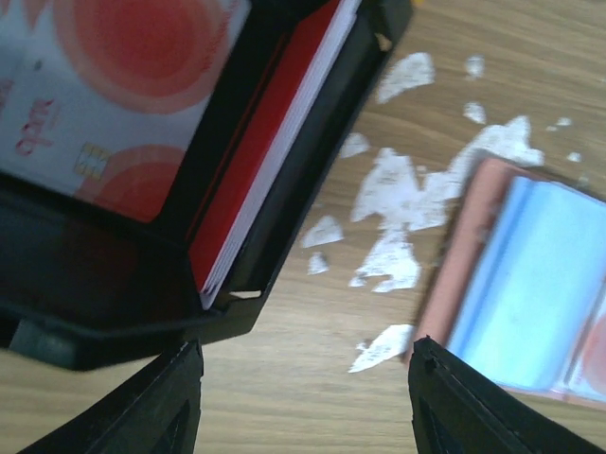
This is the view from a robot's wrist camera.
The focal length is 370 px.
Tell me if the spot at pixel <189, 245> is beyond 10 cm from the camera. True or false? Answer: True.
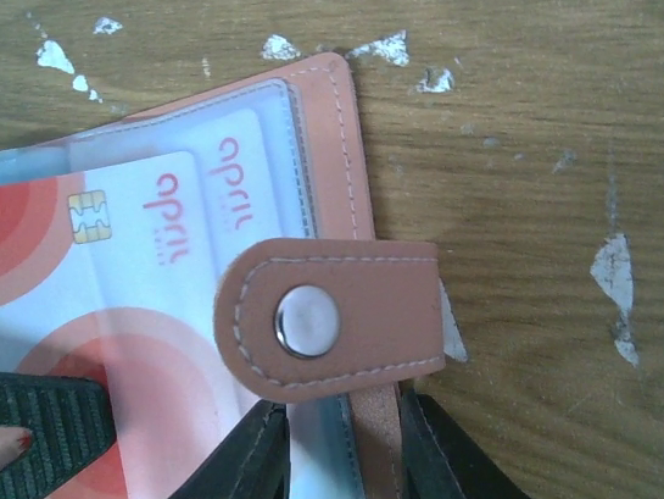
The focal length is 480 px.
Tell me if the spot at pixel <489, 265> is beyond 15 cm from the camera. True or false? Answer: False.
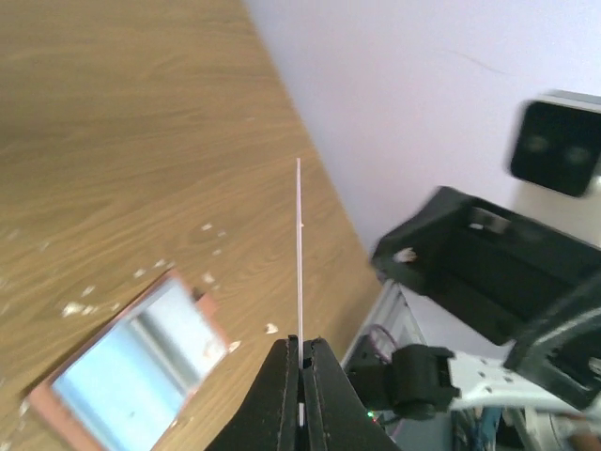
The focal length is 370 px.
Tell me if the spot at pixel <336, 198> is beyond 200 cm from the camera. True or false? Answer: False.
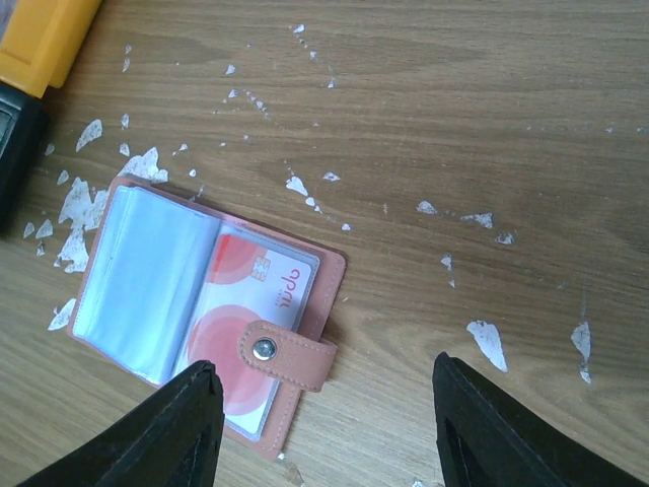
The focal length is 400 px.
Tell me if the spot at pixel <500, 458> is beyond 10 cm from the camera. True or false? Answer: False.
